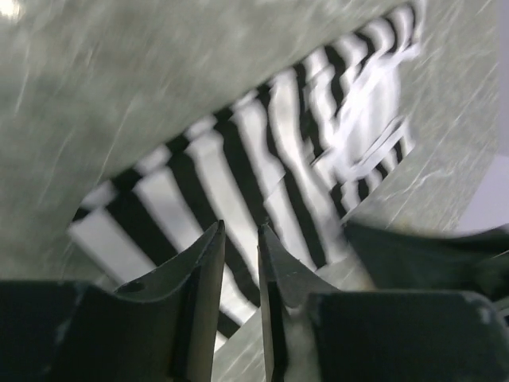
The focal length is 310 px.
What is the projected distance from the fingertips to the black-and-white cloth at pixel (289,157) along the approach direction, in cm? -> 11.0 cm
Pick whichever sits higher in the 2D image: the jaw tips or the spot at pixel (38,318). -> the jaw tips
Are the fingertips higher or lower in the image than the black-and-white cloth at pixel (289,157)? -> lower
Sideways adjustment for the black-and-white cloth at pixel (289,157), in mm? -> right: 34 mm
